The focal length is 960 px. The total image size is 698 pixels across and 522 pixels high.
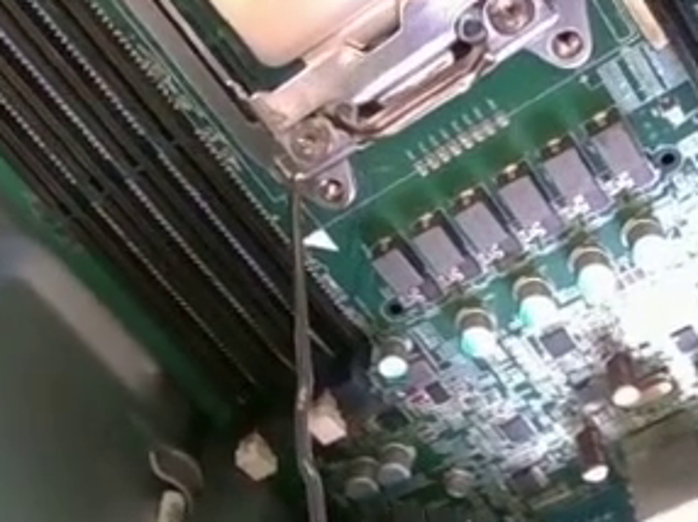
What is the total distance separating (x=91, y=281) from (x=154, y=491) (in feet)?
0.165

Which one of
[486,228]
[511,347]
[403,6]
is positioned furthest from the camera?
[511,347]

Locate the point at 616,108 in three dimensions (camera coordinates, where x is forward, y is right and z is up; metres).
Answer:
(0.188, 0.052, 0.030)

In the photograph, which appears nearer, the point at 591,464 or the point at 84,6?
the point at 84,6

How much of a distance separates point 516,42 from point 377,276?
0.201ft

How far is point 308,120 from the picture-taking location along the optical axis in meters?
0.190

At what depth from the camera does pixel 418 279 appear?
0.204 metres

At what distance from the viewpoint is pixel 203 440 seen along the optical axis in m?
0.234

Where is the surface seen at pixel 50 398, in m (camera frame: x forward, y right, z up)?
(0.204, -0.064, -0.029)

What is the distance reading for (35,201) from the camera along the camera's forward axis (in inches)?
8.35

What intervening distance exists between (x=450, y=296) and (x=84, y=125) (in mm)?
87

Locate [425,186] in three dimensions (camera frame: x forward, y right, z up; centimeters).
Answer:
(20.1, 1.6, 1.6)

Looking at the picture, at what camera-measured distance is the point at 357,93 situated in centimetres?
18.5

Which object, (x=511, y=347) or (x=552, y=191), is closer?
(x=552, y=191)

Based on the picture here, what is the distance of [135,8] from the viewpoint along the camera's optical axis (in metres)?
0.188

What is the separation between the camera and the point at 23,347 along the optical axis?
0.671 feet

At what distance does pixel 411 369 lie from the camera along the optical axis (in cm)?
22.3

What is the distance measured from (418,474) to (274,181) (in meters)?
0.087

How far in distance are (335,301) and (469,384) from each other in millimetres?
38

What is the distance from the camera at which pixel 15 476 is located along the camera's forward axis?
185 mm

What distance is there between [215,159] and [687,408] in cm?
12.1

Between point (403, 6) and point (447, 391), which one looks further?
point (447, 391)

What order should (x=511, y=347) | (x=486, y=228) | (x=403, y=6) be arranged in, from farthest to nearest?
1. (x=511, y=347)
2. (x=486, y=228)
3. (x=403, y=6)
